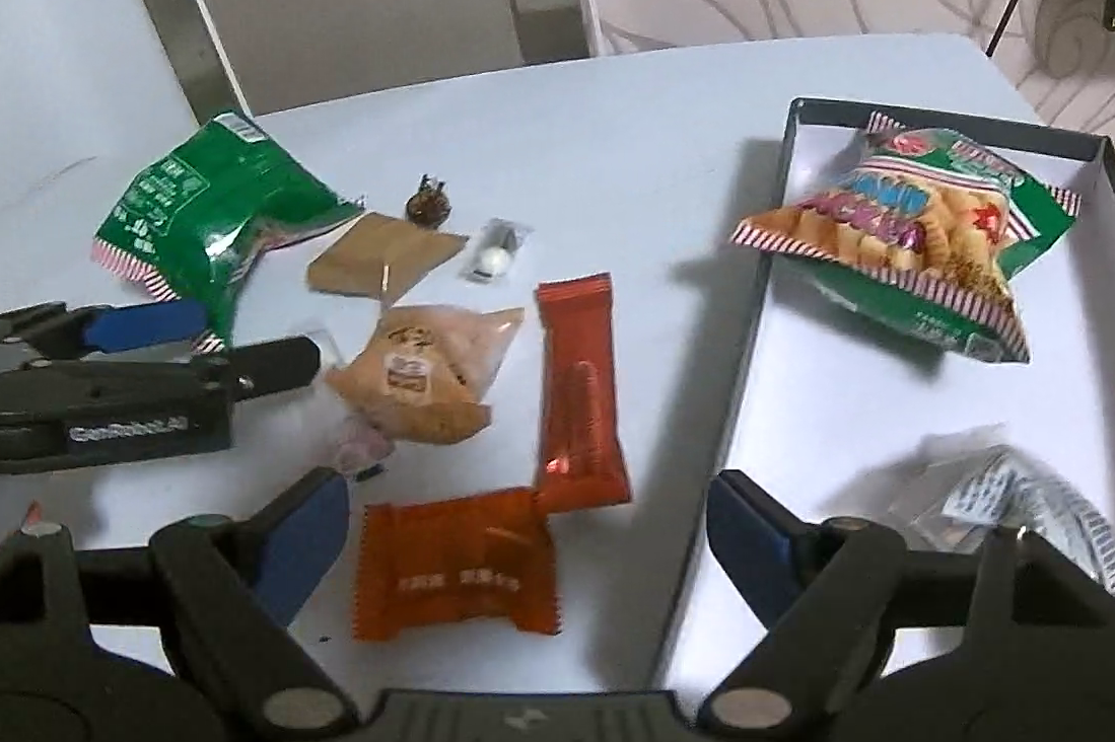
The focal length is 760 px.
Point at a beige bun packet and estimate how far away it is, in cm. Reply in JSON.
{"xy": [425, 371], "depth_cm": 27.5}
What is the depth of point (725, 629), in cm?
21.1
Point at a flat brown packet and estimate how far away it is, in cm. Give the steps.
Position in the image: (379, 265)
Opposite edges: (375, 300), (396, 217)
Size in the image = √((396 - 375)² + (300 - 217)²) = 86 px
Physical size ≈ 4.1 cm
Depth = focal length · physical size / size in the image = 760 · 4.1 / 86 = 36.2 cm
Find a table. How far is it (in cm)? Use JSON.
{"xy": [633, 148], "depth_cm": 42.4}
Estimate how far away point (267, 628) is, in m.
0.067
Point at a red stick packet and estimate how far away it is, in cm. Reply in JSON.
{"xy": [579, 396], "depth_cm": 28.1}
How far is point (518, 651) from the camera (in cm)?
22.6
